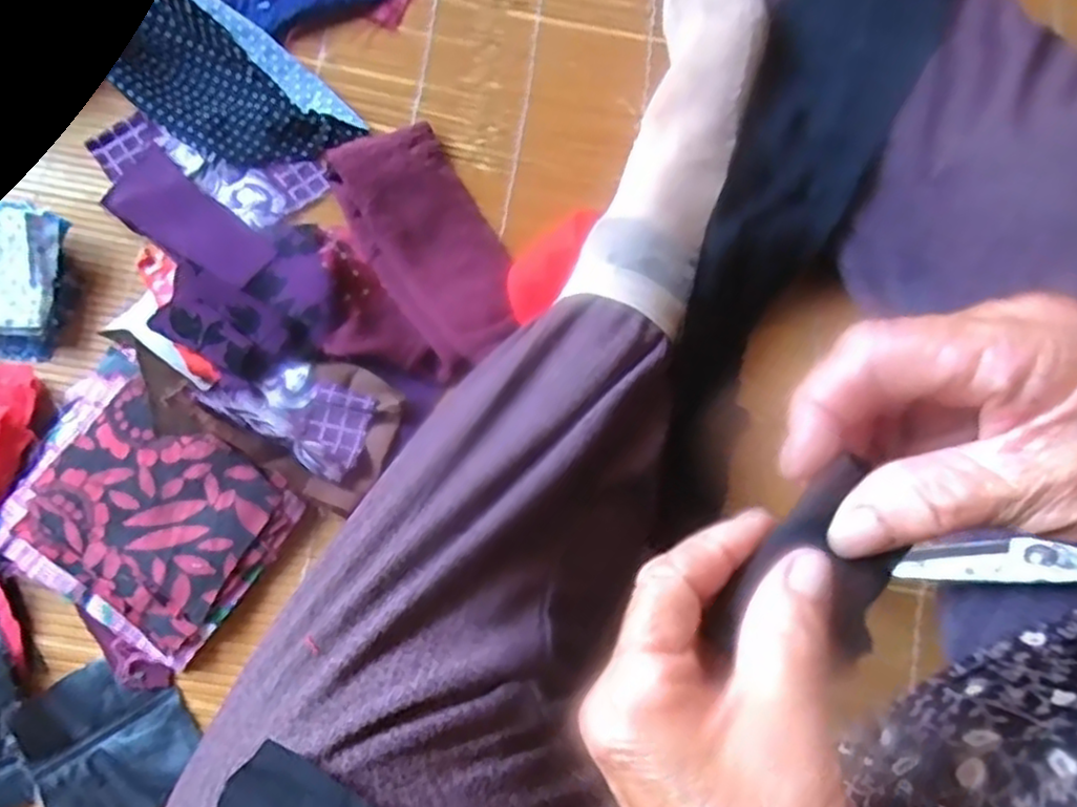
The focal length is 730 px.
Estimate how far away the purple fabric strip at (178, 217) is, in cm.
40.3
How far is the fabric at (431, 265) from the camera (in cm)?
41.0
